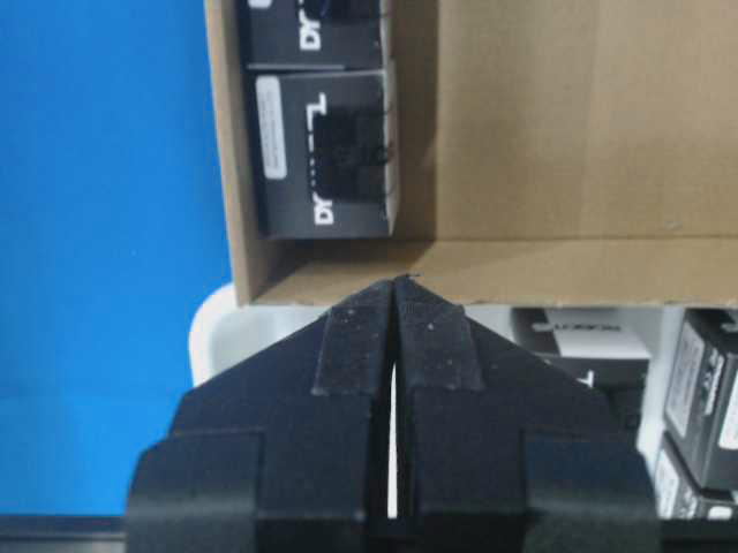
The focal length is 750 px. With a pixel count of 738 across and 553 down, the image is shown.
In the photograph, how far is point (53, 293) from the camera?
347 millimetres

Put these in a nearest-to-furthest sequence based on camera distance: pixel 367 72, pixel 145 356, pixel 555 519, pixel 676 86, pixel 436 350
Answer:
pixel 555 519
pixel 436 350
pixel 367 72
pixel 676 86
pixel 145 356

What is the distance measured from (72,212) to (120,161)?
1.34 inches

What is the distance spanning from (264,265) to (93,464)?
0.173 m

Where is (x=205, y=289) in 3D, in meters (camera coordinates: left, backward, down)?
(0.072, -0.339, 0.001)

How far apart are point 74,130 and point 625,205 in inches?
9.17

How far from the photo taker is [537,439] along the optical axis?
3.20 inches

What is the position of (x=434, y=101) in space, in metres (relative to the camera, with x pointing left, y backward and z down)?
(-0.028, -0.300, -0.074)

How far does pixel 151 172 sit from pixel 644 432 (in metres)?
0.251

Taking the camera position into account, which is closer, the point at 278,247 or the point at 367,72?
the point at 367,72

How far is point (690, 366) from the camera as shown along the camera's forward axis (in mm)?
310

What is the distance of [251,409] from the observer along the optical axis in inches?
3.43

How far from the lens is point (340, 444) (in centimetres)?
8.3

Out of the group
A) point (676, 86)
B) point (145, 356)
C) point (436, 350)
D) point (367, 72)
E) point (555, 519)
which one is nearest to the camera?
point (555, 519)

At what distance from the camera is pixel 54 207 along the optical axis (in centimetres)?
33.1

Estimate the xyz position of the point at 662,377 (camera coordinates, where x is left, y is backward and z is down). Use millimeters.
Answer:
(-134, -336, 41)

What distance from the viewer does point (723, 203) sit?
11.99 inches

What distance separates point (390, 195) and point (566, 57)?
0.090 m

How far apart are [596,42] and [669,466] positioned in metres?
0.185

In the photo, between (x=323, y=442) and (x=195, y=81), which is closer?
(x=323, y=442)

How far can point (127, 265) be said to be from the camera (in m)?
0.338

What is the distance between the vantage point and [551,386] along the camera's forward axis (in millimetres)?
95

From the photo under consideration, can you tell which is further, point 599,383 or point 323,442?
point 599,383
